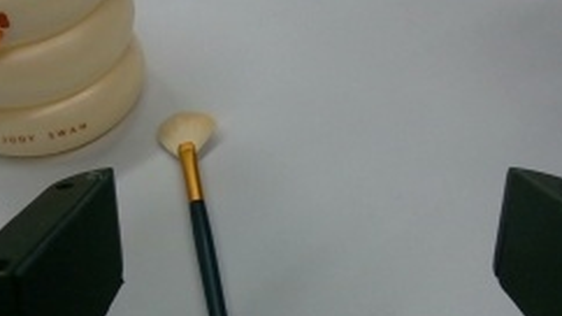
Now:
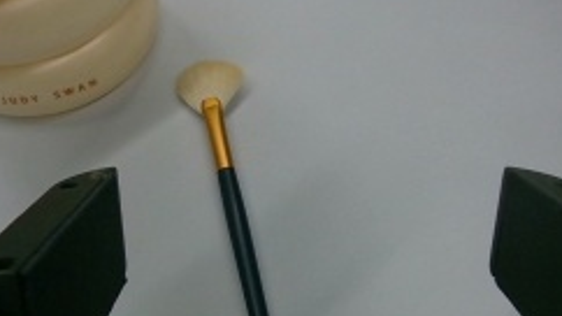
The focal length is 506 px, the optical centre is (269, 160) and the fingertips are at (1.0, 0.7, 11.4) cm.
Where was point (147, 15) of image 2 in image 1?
[133, 74]
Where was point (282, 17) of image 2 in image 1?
[254, 79]
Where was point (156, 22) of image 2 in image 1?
[142, 83]
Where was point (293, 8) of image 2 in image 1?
[265, 72]
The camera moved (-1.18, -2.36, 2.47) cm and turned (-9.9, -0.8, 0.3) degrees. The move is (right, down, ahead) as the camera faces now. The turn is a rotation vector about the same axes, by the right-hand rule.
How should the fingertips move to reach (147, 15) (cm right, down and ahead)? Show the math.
Same point in image 1: (133, 74)
Lens distortion: small
With the camera's turn undone = (133, 74) rotated by (9.9, 0.8, -0.3) degrees = (134, -18)
Shift in y = -18 - 15 = -33 px
Pixels from centre = -18 - 160 = -178 px
Depth = (focal length × move down - pixels from centre × move ahead) / shift = (506 × (-2.36) - (-178) × 2.47) / (-33) = (-1194.16 - (-439.66)) / (-33) = -754.5 / (-33) = 22.9 cm
Right of the camera = (x - centre x) × depth / focal length = (147 - 269) × 22.9 / 506 = -5.5 cm
Down from the camera = (y - centre y) × depth / focal length = (15 - 160) × 22.9 / 506 = -6.6 cm
Offset = (right, down, depth) - fingertips = (-5.5, -6.6, 22.9) - (1.0, 0.7, 11.4) = (-6.5, -7.3, 11.5) cm
Between the fingers? no
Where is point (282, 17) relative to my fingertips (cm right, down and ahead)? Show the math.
Same point in image 1: (254, 79)
Lens distortion: small
With the camera's turn undone = (254, 79) rotated by (9.9, 0.8, -0.3) degrees = (260, -14)
Shift in y = -14 - 17 = -31 px
Pixels from centre = -14 - 160 = -174 px
Depth = (focal length × move down - pixels from centre × move ahead) / shift = (506 × (-2.36) - (-174) × 2.47) / (-31) = (-1194.16 - (-429.78)) / (-31) = -764.38 / (-31) = 24.7 cm
Right of the camera = (x - centre x) × depth / focal length = (282 - 269) × 24.7 / 506 = 0.6 cm
Down from the camera = (y - centre y) × depth / focal length = (17 - 160) × 24.7 / 506 = -7.0 cm
Offset = (right, down, depth) - fingertips = (0.6, -7.0, 24.7) - (1.0, 0.7, 11.4) = (-0.4, -7.7, 13.3) cm
Between the fingers? no
